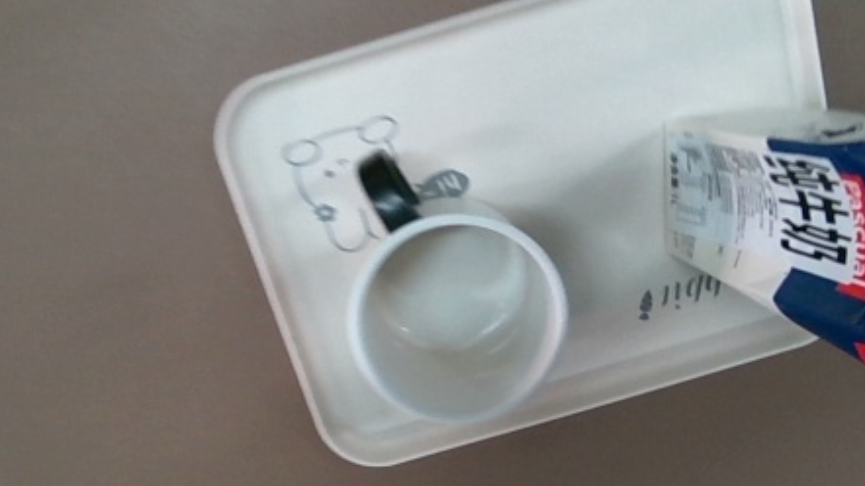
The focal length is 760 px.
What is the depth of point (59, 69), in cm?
37.7
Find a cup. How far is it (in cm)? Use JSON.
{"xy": [458, 314], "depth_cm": 42.0}
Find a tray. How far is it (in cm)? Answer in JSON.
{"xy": [533, 100], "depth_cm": 39.2}
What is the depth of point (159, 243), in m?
0.402
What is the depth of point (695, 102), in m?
0.397
